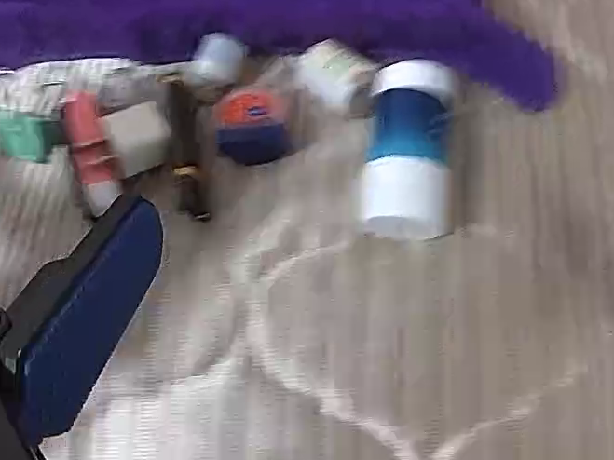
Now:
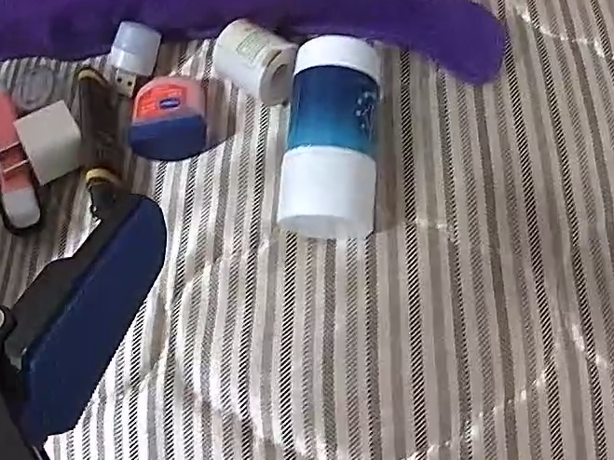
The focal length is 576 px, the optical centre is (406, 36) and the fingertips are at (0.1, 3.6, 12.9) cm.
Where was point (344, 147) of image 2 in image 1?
[423, 159]
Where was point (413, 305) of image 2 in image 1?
[470, 301]
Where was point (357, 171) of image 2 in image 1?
[430, 182]
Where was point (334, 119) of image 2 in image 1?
[415, 135]
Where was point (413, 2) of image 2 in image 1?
[474, 35]
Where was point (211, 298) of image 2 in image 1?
[290, 288]
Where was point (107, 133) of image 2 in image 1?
[190, 135]
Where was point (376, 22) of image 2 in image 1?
[443, 51]
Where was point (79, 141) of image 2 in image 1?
[169, 139]
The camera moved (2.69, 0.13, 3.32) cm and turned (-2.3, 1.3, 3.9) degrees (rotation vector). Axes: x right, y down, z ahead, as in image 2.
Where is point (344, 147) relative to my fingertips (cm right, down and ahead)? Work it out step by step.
In image 1: (423, 159)
Lens distortion: small
Without the rotation = (423, 159) rotated by (2.3, -1.3, -3.9) degrees = (417, 134)
Shift in x = 417 - 344 = 73 px
Pixels from centre = 417 - 406 = 11 px
Depth = (focal length * move right - pixels from centre * move ahead) / shift = (576 * 2.69 - 11 * 3.32) / 73 = (1549.44 - 36.52) / 73 = 1512.92 / 73 = 20.7 cm
Right of the camera = (x - centre x) * depth / focal length = (344 - 406) * 20.7 / 576 = -2.2 cm
Down from the camera = (y - centre y) * depth / focal length = (147 - 36) * 20.7 / 576 = 4.0 cm
Offset = (right, down, depth) - fingertips = (-2.2, 4.0, 20.7) - (0.1, 3.6, 12.9) = (-2.3, 0.4, 7.8) cm
Would the fingertips close on that exact spot? no
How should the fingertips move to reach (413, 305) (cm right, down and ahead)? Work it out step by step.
In image 1: (470, 301)
Lens distortion: too large to triangulate
Estimated depth ~ 19.8 cm
Right of the camera ~ 0.3 cm
Down from the camera ~ 10.1 cm
Offset = (right, down, depth) - fingertips = (0.3, 10.1, 19.8) - (0.1, 3.6, 12.9) = (0.2, 6.5, 6.9) cm
Would the fingertips close on that exact spot? no
